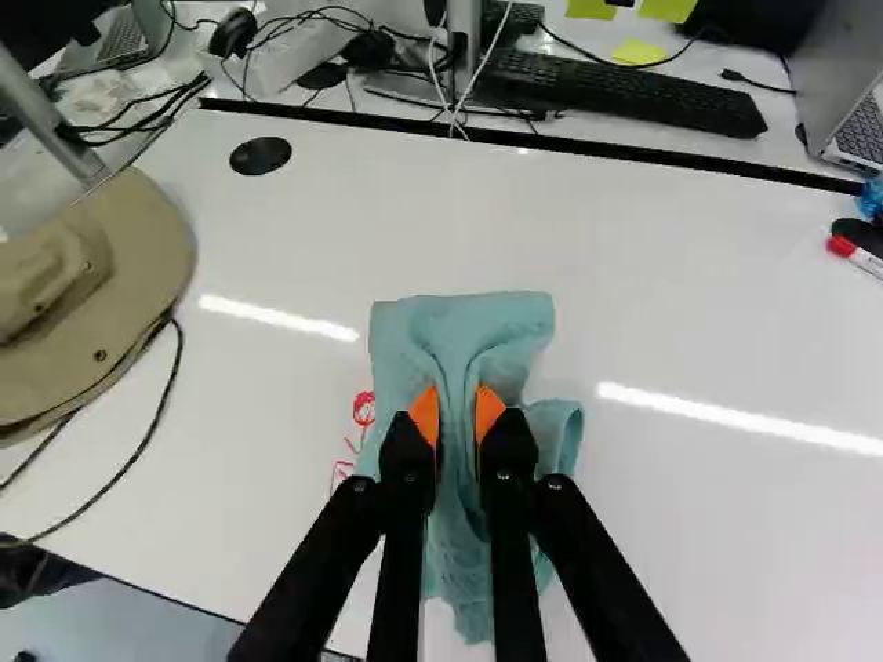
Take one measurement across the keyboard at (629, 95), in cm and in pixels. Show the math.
Physical size ≈ 42.4 cm
Edges: (483, 73), (762, 116)
Size in the image = √((762 - 483)² + (116 - 73)²) = 282 px
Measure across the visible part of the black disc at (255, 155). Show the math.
Physical size ≈ 9.0 cm
Edges: (231, 155), (290, 155)
Size in the image = 290 - 231 = 59 px
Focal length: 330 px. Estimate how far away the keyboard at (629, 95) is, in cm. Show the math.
Depth = focal length × physical size / size in the image = 330 × 42.4 / 282 = 49.6 cm
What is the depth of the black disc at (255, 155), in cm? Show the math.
Depth = focal length × physical size / size in the image = 330 × 9.0 / 59 = 50.3 cm
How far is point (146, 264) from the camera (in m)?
0.362
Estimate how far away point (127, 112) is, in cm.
56.3
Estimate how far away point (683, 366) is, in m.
0.326
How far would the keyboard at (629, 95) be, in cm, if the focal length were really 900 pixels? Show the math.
Depth = focal length × physical size / size in the image = 900 × 42.4 / 282 = 135.3 cm
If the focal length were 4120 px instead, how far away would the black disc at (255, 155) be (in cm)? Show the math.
Depth = focal length × physical size / size in the image = 4120 × 9.0 / 59 = 628.5 cm
